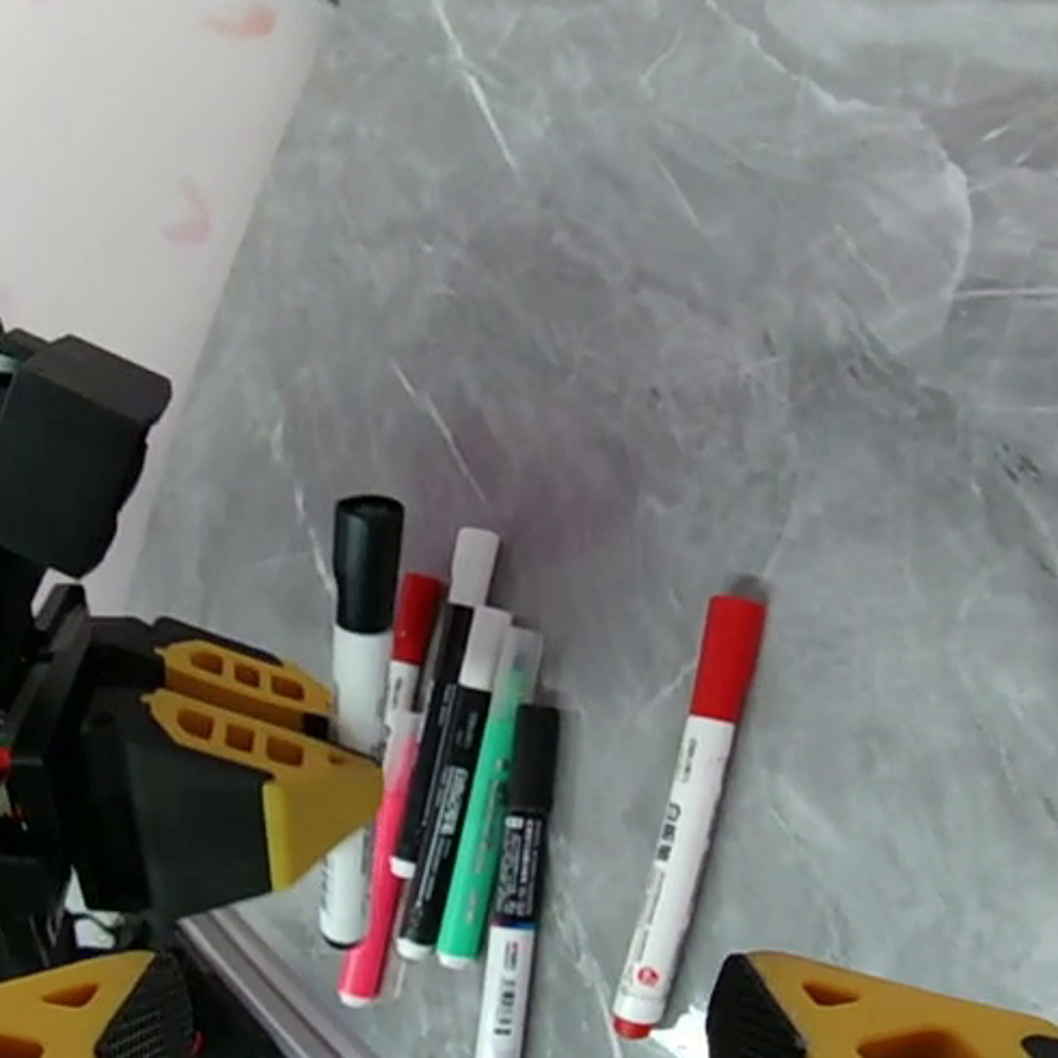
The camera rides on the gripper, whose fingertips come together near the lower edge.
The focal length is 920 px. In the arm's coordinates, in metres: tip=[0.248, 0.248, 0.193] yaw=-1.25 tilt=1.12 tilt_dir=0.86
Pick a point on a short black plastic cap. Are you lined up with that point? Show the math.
Short black plastic cap: pixel (368, 519)
Where the gripper would land if lowered vertically: (950, 906)
Error right in the image ≈ -0.081 m
Error up in the image ≈ 0.102 m
Image right, in the arm's axes = (cos(yaw), sin(yaw)) = (cos(-1.25), sin(-1.25)) = (0.315, -0.949)
Image up, in the arm's axes = (-sin(yaw), cos(yaw)) = (0.949, 0.315)
Move = error right × image right + error up × image up = -0.081 × (0.315, -0.949) + 0.102 × (0.949, 0.315) = (0.071, 0.109) m
New position = tip + move = (0.248, 0.248) + (0.071, 0.109) = (0.319, 0.357) m
Length of the move = √(0.071² + 0.109²) = 0.130 m
Lined up (within 0.02 m)? 0.130 ≥ 0.02, so no
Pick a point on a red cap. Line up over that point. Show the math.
Red cap: pixel (733, 618)
Where the gripper would land if lowered vertically: (950, 906)
Error right in the image ≈ -0.056 m
Error up in the image ≈ 0.097 m
Image right, in the arm's axes = (cos(yaw), sin(yaw)) = (cos(-1.25), sin(-1.25)) = (0.315, -0.949)
Image up, in the arm's axes = (-sin(yaw), cos(yaw)) = (0.949, 0.315)
Move = error right × image right + error up × image up = -0.056 × (0.315, -0.949) + 0.097 × (0.949, 0.315) = (0.074, 0.084) m
New position = tip + move = (0.248, 0.248) + (0.074, 0.084) = (0.322, 0.332) m
Length of the move = √(0.074² + 0.084²) = 0.112 m
Lined up to begin with (within 0.02 m)? 0.112 ≥ 0.02, so no
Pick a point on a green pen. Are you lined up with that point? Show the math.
Green pen: pixel (517, 659)
Where the gripper would land if lowered vertically: (950, 906)
Error right in the image ≈ -0.150 m
Error up in the image ≈ 0.107 m
Image right, in the arm's axes = (cos(yaw), sin(yaw)) = (cos(-1.25), sin(-1.25)) = (0.315, -0.949)
Image up, in the arm's axes = (-sin(yaw), cos(yaw)) = (0.949, 0.315)
Move = error right × image right + error up × image up = -0.150 × (0.315, -0.949) + 0.107 × (0.949, 0.315) = (0.054, 0.176) m
New position = tip + move = (0.248, 0.248) + (0.054, 0.176) = (0.302, 0.424) m
Length of the move = √(0.054² + 0.176²) = 0.184 m
Lined up (within 0.02 m)? 0.184 ≥ 0.02, so no
